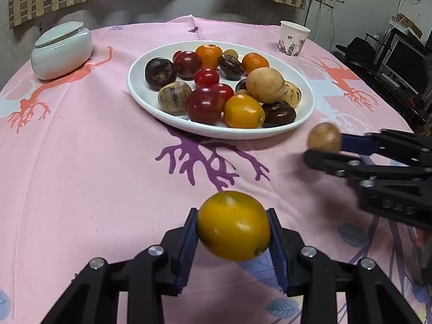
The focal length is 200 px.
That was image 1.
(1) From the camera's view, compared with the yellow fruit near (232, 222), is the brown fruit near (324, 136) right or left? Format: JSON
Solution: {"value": "right"}
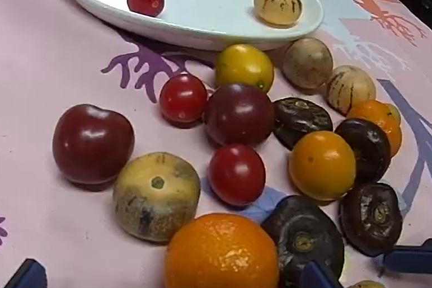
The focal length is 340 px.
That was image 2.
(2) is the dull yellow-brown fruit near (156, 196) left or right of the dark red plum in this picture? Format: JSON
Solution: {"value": "right"}
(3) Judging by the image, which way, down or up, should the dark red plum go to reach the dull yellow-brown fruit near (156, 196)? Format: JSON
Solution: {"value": "down"}
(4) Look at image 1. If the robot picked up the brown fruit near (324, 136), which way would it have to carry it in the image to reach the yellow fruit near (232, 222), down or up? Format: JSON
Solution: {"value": "down"}
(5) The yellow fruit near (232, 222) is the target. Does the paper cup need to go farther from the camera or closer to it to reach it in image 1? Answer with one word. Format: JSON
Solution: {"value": "closer"}
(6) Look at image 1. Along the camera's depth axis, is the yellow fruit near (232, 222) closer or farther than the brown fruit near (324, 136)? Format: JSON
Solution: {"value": "closer"}
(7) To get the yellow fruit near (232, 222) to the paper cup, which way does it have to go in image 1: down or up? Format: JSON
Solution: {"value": "up"}
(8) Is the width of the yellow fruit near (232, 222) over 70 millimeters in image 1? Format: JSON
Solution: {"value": false}
